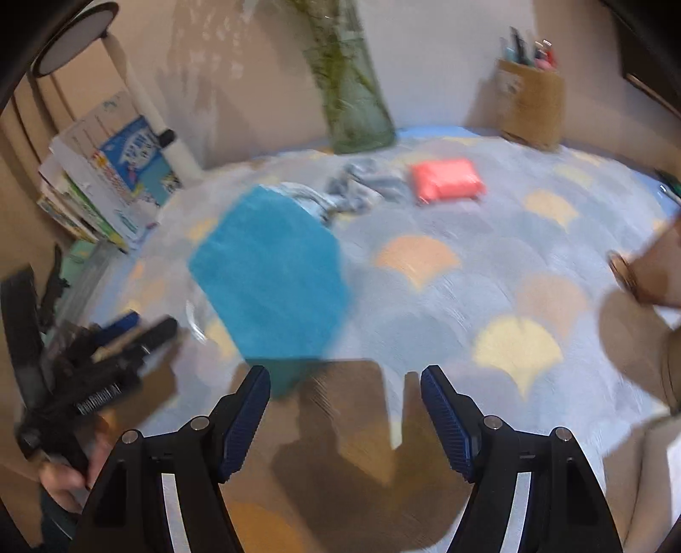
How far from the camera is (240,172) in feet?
1.164

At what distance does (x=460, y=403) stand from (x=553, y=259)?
0.462 ft

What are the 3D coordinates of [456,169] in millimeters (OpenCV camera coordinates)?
(96, -112, 189)

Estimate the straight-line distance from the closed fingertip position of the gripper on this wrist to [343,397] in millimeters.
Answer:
18

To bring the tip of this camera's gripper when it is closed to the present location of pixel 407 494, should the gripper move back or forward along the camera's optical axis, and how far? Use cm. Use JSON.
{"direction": "back", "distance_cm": 3.0}

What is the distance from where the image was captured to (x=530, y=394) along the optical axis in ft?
0.350

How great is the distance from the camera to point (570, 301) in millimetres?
123

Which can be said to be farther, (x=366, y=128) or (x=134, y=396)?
(x=366, y=128)

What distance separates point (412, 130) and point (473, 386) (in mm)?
355

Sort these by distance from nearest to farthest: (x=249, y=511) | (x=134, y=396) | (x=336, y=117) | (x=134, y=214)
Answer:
(x=249, y=511), (x=134, y=396), (x=336, y=117), (x=134, y=214)

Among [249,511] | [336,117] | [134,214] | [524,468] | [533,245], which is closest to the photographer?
[524,468]

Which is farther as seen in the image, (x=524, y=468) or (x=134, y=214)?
(x=134, y=214)

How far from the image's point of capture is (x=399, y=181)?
214mm

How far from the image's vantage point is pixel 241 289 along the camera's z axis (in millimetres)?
161

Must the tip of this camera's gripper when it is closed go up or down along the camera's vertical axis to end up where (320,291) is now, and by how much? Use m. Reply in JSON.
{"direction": "up", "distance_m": 0.042}

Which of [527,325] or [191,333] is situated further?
[191,333]

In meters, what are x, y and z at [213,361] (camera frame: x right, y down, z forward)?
(-0.096, 0.044, 0.174)

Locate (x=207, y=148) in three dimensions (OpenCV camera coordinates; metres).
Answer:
(-0.267, -0.300, 0.401)

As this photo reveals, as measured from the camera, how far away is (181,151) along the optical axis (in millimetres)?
345

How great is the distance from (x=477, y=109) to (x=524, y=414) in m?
0.391

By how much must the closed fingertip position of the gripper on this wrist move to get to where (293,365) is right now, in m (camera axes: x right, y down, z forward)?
(-0.031, 0.002, 0.025)

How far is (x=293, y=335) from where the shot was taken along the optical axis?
149 mm

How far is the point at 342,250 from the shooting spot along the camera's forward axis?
19.9cm

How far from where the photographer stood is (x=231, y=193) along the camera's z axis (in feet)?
1.060

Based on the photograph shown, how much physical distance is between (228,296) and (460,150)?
0.274 meters

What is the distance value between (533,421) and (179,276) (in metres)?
0.328

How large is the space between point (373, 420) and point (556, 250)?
17.4cm
